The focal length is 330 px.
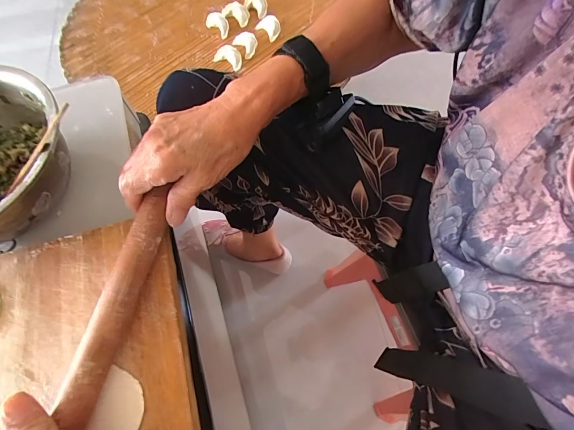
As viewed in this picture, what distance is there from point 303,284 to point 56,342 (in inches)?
21.20

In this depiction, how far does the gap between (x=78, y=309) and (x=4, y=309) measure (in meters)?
0.061

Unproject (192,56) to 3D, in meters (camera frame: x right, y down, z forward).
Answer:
(-0.195, -0.328, 0.677)

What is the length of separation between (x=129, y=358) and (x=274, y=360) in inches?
19.01

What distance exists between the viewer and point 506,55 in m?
0.213

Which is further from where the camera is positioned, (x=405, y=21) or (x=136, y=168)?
(x=405, y=21)

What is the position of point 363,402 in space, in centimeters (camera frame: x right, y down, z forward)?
(15.1, 37.3, 65.2)

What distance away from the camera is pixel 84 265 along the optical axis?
28.9 cm

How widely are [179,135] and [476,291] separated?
10.09 inches

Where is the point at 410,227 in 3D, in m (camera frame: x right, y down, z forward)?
(0.134, 0.013, 0.356)

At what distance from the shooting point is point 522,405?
256mm

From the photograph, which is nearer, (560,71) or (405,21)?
(560,71)

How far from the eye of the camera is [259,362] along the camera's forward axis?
2.237ft

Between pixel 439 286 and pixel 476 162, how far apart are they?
0.432ft

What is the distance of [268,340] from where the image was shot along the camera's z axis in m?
0.701

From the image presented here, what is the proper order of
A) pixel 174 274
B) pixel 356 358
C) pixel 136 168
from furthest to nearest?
1. pixel 356 358
2. pixel 174 274
3. pixel 136 168

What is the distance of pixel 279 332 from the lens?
0.710 m

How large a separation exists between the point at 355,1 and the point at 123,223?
29.7 centimetres

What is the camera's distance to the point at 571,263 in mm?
175

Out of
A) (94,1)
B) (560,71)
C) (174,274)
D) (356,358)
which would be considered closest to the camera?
(560,71)

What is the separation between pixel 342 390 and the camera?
2.189 ft

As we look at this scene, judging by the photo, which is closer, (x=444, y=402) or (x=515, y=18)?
(x=515, y=18)

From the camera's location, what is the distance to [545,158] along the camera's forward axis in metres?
0.183
